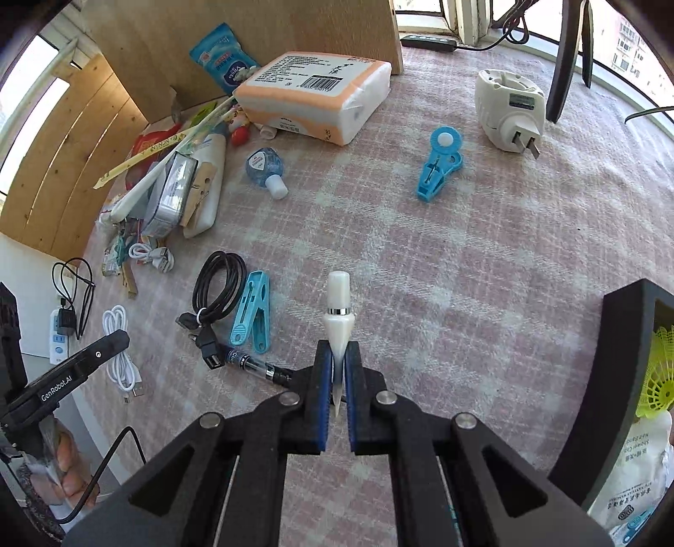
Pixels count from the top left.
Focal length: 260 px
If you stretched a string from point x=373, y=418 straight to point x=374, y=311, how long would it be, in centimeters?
8.7
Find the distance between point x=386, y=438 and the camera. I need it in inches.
2.6
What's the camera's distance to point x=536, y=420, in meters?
0.105
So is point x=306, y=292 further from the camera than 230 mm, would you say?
No.
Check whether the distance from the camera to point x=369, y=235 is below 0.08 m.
No.
